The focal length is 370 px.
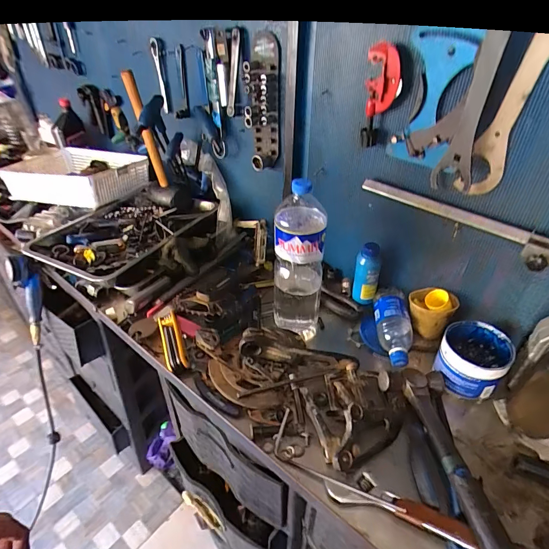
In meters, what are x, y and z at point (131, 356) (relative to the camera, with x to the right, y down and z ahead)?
(-0.386, 0.222, 1.003)

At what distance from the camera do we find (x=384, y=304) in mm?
709

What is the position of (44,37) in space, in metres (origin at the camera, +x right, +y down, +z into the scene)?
(-0.722, -0.743, 1.168)

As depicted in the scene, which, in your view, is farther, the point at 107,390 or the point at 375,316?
the point at 107,390

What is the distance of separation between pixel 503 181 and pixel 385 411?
1.261ft

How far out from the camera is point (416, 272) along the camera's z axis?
2.341 feet

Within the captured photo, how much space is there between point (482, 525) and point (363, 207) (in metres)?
0.51

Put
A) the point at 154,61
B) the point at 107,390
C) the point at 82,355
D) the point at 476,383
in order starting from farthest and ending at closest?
the point at 107,390, the point at 82,355, the point at 154,61, the point at 476,383

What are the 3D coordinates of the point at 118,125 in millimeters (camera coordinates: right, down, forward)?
(-444, -422, 1057)

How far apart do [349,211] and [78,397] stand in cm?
112.7

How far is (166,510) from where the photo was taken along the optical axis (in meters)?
1.22

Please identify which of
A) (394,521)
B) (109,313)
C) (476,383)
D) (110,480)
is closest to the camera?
(394,521)

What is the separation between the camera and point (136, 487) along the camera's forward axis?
50.52 inches

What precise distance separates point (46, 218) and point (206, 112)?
501 mm

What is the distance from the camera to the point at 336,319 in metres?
0.77

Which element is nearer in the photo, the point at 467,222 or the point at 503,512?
the point at 503,512

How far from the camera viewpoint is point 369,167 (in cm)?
65.4

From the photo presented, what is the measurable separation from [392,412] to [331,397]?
3.67 inches

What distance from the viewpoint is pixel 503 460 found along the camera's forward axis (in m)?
0.55

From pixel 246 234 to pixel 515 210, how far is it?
58.9 cm

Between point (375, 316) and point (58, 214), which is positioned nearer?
point (375, 316)

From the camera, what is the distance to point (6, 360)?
5.500ft

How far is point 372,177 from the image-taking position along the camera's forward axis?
2.174 feet
